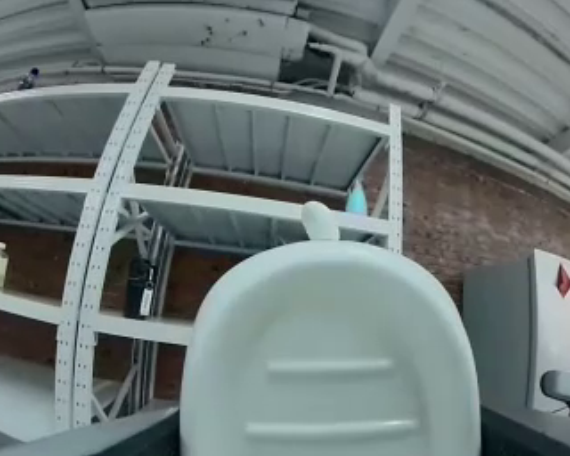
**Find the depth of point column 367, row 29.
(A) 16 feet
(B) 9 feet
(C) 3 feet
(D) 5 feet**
(D)

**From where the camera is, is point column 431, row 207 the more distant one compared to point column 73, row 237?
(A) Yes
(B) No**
(A)

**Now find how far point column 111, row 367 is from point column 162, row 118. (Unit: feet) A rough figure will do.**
4 feet

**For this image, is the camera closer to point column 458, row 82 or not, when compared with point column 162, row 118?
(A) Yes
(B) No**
(B)

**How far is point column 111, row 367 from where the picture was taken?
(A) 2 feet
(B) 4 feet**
(B)

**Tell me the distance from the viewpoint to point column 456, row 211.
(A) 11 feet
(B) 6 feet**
(B)

